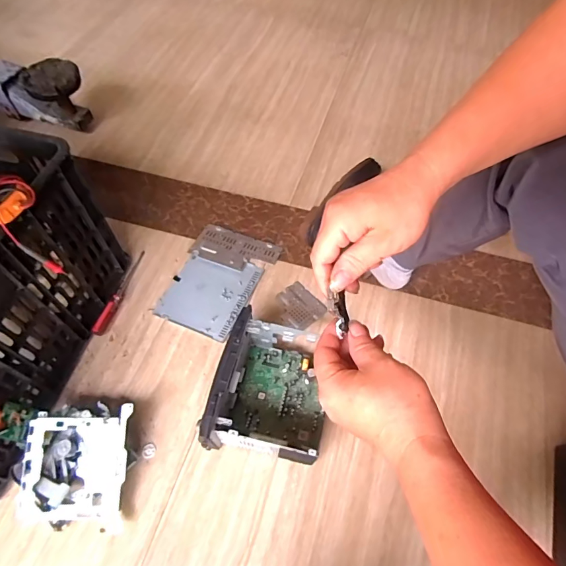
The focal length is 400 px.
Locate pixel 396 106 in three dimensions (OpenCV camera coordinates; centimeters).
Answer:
(30.8, -47.5, 109.4)

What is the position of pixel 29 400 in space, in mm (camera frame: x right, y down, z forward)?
(-419, 197, 667)

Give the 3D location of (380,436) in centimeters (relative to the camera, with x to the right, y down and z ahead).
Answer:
(6.8, 10.8, 26.9)

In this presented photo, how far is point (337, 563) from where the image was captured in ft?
1.816

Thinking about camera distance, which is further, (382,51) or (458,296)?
(382,51)

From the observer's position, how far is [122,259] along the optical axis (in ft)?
2.661

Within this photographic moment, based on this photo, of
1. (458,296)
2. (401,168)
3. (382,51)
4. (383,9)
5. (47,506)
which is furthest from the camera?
(383,9)

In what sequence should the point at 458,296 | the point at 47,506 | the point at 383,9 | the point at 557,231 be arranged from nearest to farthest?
the point at 557,231
the point at 47,506
the point at 458,296
the point at 383,9

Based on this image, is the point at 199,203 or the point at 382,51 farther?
the point at 382,51

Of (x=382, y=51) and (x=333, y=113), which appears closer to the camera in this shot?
(x=333, y=113)

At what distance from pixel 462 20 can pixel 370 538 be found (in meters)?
1.523

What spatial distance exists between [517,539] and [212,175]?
92.2 cm

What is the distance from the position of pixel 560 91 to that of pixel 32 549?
835 mm

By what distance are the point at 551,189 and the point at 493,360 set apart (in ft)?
1.304

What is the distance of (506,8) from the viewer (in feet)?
4.431

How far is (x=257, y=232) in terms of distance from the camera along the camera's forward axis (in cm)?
87.7

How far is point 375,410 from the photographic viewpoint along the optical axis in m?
0.276

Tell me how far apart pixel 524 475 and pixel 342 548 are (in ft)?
1.023

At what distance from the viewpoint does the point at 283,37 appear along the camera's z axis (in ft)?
4.287

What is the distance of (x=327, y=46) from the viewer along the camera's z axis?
1.276 meters

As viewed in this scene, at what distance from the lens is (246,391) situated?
67.1 centimetres

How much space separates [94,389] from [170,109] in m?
0.777

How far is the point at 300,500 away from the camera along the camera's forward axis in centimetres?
59.9
